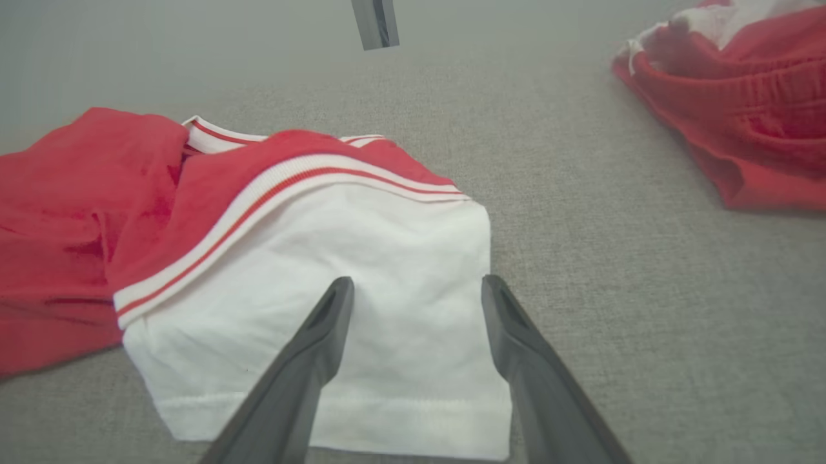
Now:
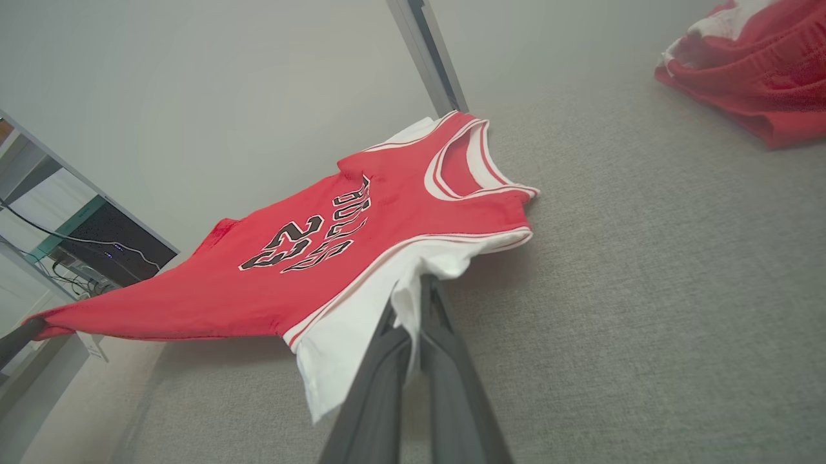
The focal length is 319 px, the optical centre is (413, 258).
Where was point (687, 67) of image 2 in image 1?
[653, 68]
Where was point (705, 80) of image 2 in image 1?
[674, 91]
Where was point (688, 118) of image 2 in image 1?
[640, 135]
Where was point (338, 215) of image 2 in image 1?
hidden
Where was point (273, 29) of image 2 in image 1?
out of view
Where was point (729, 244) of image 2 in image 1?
[659, 335]
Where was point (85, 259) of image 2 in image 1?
out of view
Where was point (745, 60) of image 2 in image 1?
[738, 81]
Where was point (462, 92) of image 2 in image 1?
[396, 21]
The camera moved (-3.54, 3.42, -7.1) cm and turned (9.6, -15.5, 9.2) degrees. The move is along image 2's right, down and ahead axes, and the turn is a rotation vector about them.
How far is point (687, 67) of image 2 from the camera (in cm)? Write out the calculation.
In image 1: (653, 68)
Lens distortion: too large to triangulate
Depth ≈ 22.1 cm
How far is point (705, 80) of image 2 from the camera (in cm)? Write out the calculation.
In image 1: (674, 91)
Lens distortion: too large to triangulate
Depth ≈ 20.5 cm
